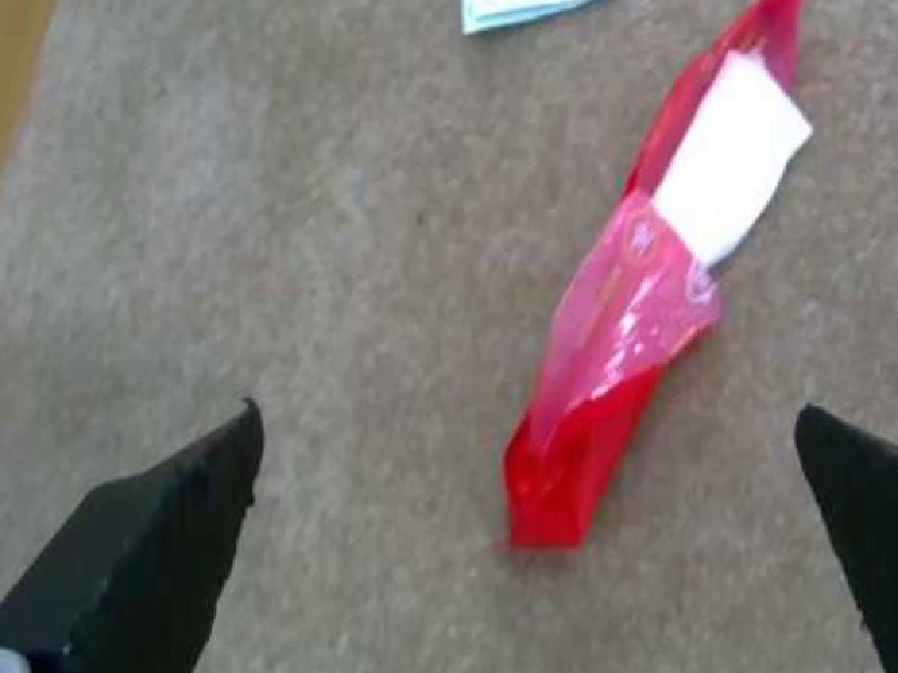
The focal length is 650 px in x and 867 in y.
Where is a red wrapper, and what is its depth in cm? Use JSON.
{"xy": [642, 298], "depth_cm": 27.4}
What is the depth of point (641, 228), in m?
0.276
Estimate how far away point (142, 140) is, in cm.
46.5
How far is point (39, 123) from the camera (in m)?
0.516
